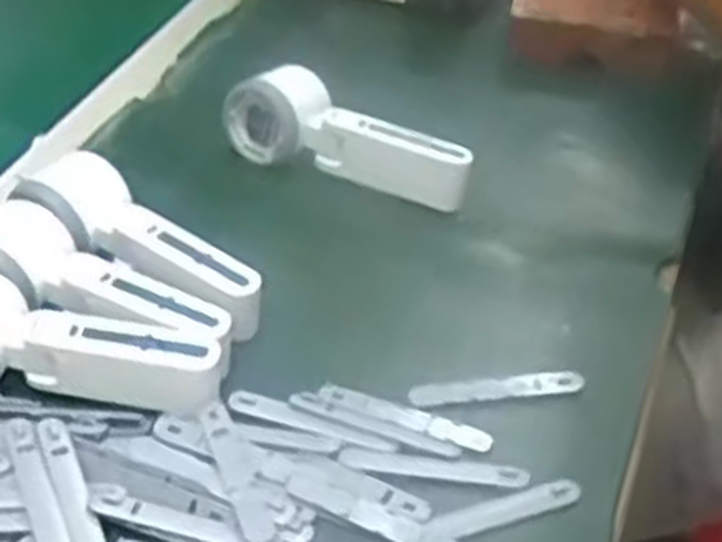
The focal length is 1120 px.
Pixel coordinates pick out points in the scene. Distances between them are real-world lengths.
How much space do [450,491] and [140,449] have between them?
0.155m

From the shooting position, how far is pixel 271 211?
709 millimetres

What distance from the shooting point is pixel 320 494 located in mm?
538

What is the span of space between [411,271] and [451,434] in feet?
0.478

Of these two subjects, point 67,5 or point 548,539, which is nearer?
point 548,539

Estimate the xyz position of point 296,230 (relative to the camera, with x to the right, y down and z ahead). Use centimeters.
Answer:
(-4.0, -2.6, 70.5)

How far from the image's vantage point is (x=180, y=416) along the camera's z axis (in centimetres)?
57.0

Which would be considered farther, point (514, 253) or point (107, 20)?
point (107, 20)

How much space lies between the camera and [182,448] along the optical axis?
1.828ft

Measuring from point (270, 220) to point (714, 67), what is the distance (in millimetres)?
377

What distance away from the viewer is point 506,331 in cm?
66.8

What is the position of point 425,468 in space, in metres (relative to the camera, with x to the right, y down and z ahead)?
(0.032, 0.099, 0.560)

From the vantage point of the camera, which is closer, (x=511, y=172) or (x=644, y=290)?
(x=644, y=290)

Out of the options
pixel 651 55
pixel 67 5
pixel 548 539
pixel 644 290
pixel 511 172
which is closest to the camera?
pixel 548 539

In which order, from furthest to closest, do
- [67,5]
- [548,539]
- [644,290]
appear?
[67,5] → [644,290] → [548,539]

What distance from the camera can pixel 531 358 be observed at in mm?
656

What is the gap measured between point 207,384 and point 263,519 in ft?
0.270

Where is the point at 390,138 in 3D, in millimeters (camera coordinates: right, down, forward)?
(19, -85, 723)

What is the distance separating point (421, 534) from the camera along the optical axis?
52.4 centimetres

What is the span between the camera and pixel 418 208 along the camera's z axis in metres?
0.726

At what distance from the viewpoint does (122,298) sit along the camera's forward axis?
1.966ft

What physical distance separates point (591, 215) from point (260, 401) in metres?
0.263

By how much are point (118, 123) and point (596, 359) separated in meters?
0.381
